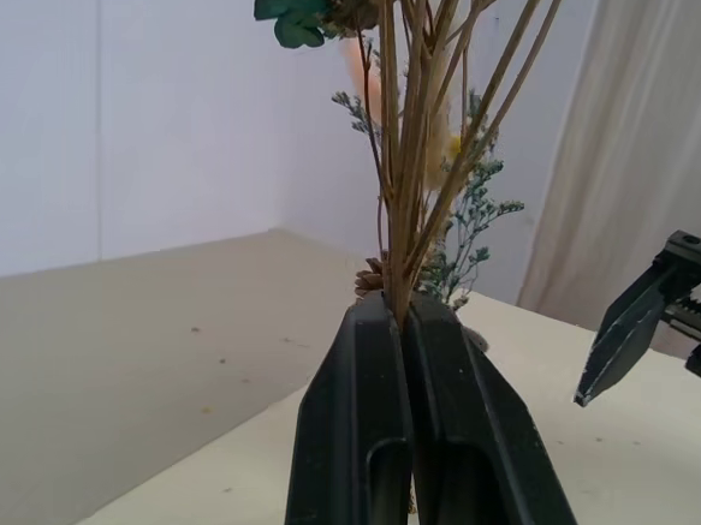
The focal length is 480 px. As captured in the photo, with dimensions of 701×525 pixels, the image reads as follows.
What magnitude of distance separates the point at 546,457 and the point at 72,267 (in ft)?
2.301

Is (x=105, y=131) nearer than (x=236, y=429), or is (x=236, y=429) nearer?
(x=236, y=429)

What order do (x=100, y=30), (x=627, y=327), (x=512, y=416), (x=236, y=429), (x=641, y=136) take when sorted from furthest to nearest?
(x=641, y=136)
(x=100, y=30)
(x=236, y=429)
(x=627, y=327)
(x=512, y=416)

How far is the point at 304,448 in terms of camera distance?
6.1 centimetres

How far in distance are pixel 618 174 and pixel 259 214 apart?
3.329 feet

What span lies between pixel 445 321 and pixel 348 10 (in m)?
0.073

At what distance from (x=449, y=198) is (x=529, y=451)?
0.044m

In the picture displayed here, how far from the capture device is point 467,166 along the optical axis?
88 millimetres

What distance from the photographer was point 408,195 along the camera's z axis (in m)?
0.085

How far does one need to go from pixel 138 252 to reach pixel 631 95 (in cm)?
124.2

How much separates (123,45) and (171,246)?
0.921 feet

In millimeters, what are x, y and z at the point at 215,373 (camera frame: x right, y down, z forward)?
(-127, 104, 443)

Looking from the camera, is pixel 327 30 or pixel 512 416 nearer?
pixel 512 416

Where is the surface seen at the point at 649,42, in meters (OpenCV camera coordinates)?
(0.745, -0.549, 1.186)

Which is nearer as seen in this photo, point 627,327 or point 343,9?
point 343,9

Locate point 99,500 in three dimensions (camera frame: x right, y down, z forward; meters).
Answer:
(-0.154, 0.146, 0.284)

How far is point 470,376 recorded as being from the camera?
0.229 ft

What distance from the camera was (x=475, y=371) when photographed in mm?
71

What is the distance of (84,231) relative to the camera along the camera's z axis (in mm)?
591

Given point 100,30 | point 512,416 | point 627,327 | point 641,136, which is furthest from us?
point 641,136

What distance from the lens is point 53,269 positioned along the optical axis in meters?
0.616

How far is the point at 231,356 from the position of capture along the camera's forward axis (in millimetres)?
477

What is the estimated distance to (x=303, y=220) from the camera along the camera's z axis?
0.912 metres
